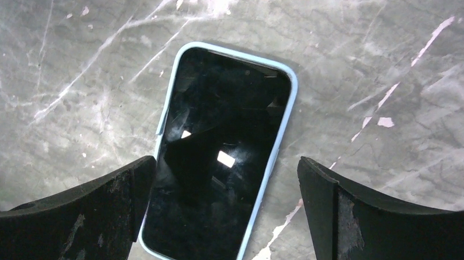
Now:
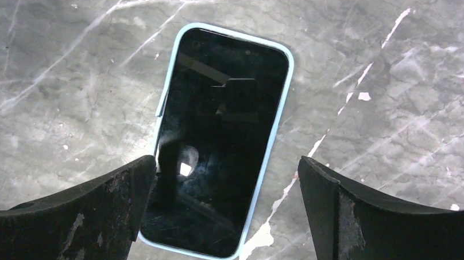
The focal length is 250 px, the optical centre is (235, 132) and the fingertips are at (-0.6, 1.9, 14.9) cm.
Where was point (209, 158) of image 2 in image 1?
[207, 176]
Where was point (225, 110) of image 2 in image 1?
[222, 130]
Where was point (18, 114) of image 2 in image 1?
[48, 123]
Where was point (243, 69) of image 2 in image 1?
[242, 89]
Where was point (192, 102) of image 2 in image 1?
[190, 122]
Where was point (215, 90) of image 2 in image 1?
[213, 111]
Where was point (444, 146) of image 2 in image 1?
out of view
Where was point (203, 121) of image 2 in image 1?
[201, 140]
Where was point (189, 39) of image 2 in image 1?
[188, 59]
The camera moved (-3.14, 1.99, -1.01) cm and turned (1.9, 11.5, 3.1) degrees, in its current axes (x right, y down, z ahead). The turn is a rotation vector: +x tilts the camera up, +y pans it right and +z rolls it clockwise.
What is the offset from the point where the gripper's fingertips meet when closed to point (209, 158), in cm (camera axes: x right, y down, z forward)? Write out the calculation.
In image 1: (207, 176)
Lens distortion: small
Without the rotation = (207, 176) rotated by (-1.9, -11.5, -3.1) degrees = (157, 190)
Parallax in x = 157 − 209 = -52 px
Pixels from centre = 157 − 235 = -78 px
Depth = (focal length × move right − pixels from centre × move ahead) ÷ parallax = (250 × (-3.14) − (-78) × (-1.01)) ÷ (-52) = (-785 − 78.78) ÷ (-52) = -863.78 ÷ (-52) = 16.6 cm
Right of the camera = (x − centre x) × depth ÷ focal length = (209 − 235) × 16.6 ÷ 250 = -1.7 cm
Down from the camera = (y − centre y) × depth ÷ focal length = (158 − 132) × 16.6 ÷ 250 = 1.7 cm
From the fingertips = (right, down, depth) − fingertips = (-1.7, 1.7, 16.6) − (-0.6, 1.9, 14.9) = (-1.1, -0.2, 1.7) cm
Between the fingers? maybe
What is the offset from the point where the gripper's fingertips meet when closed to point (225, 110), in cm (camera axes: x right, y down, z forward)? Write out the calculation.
In image 1: (222, 130)
Lens distortion: small
Without the rotation = (222, 130) rotated by (-1.9, -11.5, -3.1) degrees = (171, 141)
Parallax in x = 171 − 225 = -54 px
Pixels from centre = 171 − 235 = -64 px
Depth = (focal length × move right − pixels from centre × move ahead) ÷ parallax = (250 × (-3.14) − (-64) × (-1.01)) ÷ (-54) = (-785 − 64.64) ÷ (-54) = -849.64 ÷ (-54) = 15.7 cm
Right of the camera = (x − centre x) × depth ÷ focal length = (225 − 235) × 15.7 ÷ 250 = -0.6 cm
Down from the camera = (y − centre y) × depth ÷ focal length = (110 − 132) × 15.7 ÷ 250 = -1.4 cm
From the fingertips = (right, down, depth) − fingertips = (-0.6, -1.4, 15.7) − (-0.6, 1.9, 14.9) = (0.0, -3.3, 0.8) cm
Between the fingers? no
